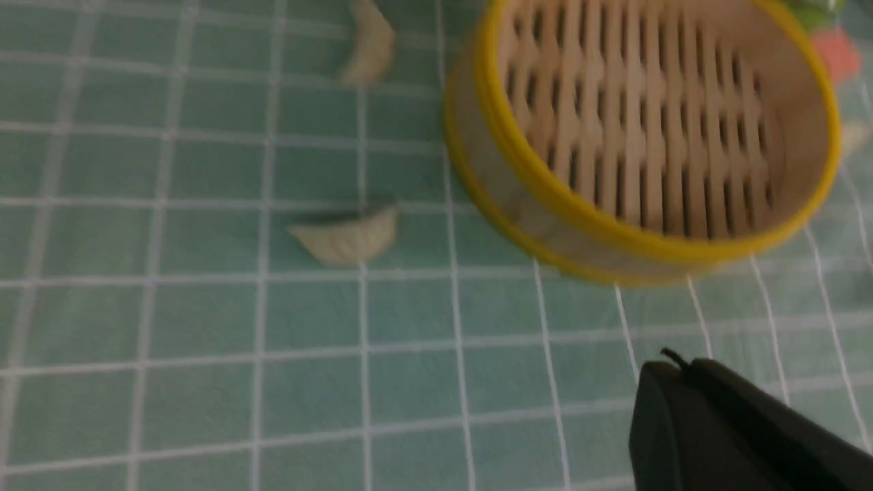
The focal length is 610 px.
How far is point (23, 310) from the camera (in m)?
0.270
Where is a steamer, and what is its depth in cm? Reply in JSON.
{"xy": [614, 235], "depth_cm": 30.2}
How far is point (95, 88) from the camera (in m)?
0.323
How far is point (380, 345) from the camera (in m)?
0.311
